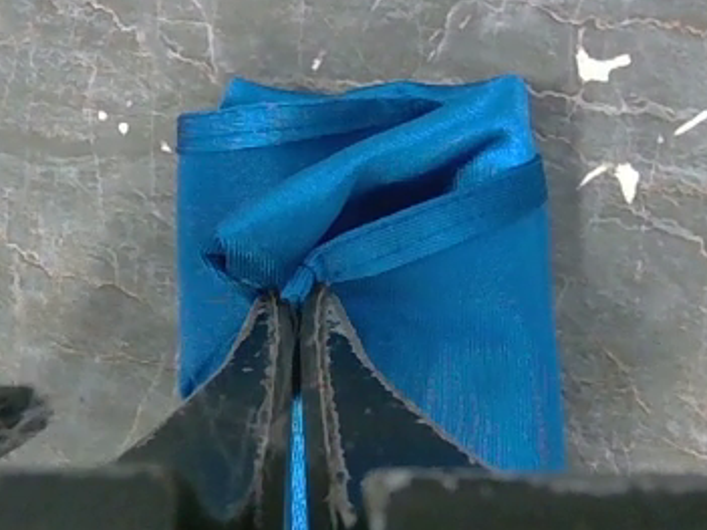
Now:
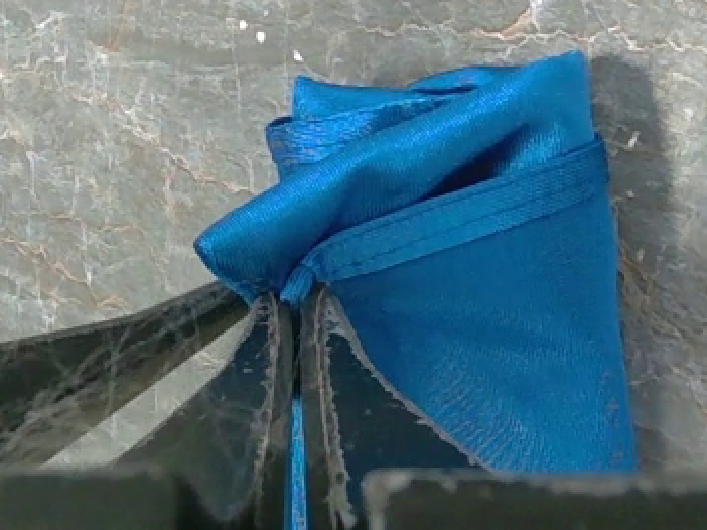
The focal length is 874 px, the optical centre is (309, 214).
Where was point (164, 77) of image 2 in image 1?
[9, 169]
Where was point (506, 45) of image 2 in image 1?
hidden
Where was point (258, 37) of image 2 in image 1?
[121, 128]
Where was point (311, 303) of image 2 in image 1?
on the gripper
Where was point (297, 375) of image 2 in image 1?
on the gripper
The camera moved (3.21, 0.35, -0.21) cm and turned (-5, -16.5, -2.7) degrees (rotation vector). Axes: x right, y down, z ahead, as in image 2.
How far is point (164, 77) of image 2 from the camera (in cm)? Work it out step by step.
Same point in image 1: (9, 169)
Lens distortion: small
Without the rotation = (9, 169) rotated by (5, 16.5, 2.7) degrees = (274, 88)
Shift in x = 274 - 164 = 110 px
Pixels from centre = 274 - 309 = -35 px
Depth = (focal length * move right - pixels from centre * move ahead) / shift = (874 * 3.21 - (-35) * (-0.21)) / 110 = (2805.54 - 7.35) / 110 = 2798.19 / 110 = 25.4 cm
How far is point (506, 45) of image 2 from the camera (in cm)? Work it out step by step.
Same point in image 1: hidden, so can't triangulate
Depth ~ 19.0 cm
